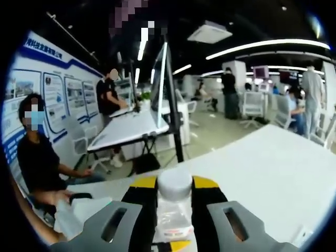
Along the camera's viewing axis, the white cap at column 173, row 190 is 8 centimeters out.
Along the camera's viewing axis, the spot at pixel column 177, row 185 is 9 centimeters out.
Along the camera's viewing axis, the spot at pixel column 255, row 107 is 205 centimeters out.
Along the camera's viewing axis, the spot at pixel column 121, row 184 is 30 centimeters out.
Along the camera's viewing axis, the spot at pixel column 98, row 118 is 329 centimeters out.
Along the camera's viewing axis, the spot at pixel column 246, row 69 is 377 centimeters out.
